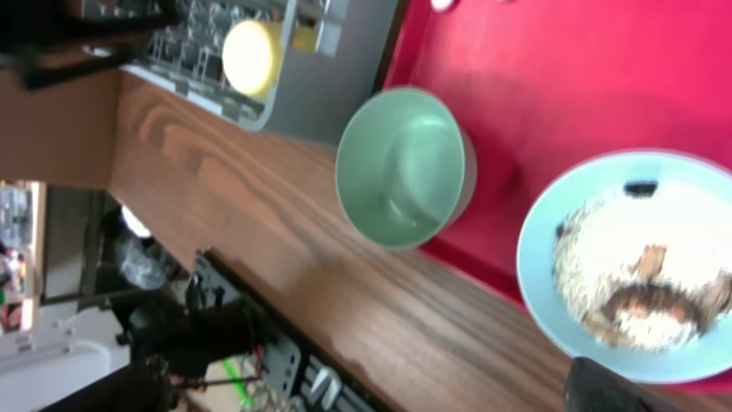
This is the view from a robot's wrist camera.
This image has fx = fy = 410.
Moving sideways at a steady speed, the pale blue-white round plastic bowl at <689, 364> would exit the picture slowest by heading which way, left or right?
Left

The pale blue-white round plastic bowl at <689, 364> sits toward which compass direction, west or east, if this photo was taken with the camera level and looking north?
East

